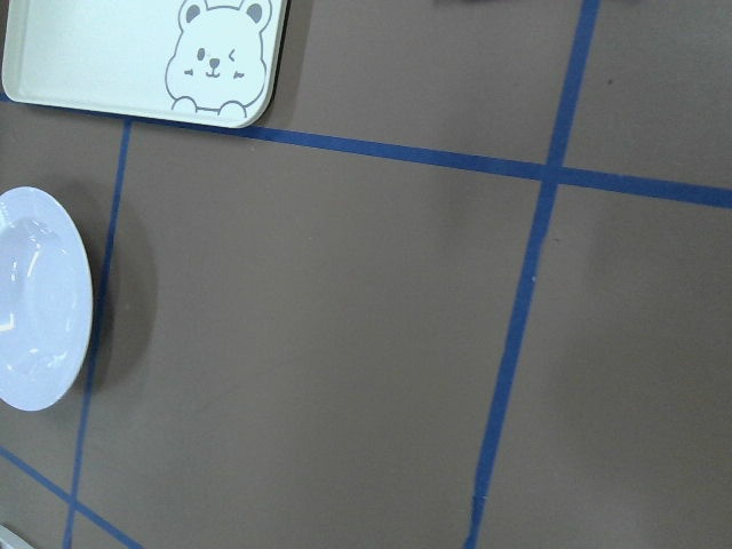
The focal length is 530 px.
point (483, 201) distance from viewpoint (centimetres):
34
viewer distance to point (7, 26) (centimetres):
58
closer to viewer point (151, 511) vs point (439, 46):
point (439, 46)
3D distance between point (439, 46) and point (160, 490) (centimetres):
44
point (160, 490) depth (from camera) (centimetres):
48
